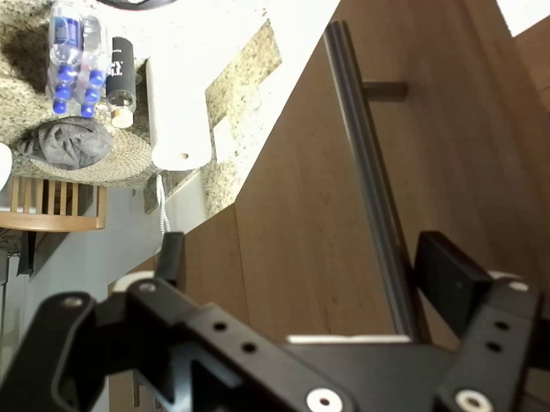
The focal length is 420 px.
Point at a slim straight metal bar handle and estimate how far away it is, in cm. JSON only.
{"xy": [397, 265], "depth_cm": 15.3}
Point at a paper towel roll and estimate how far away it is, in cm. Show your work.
Position in the image: (176, 90)
Edges: (175, 53), (182, 170)
Span in the image = sqrt((182 - 175)**2 + (170 - 53)**2) = 117 px
Actual span ~ 31.3 cm
Distance from the camera = focal length * actual span / span in the image = 420 * 31.3 / 117 = 112.4 cm
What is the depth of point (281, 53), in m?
0.91
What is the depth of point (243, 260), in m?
0.53
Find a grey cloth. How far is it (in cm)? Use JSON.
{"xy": [71, 142], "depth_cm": 115.8}
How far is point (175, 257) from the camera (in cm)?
13.4
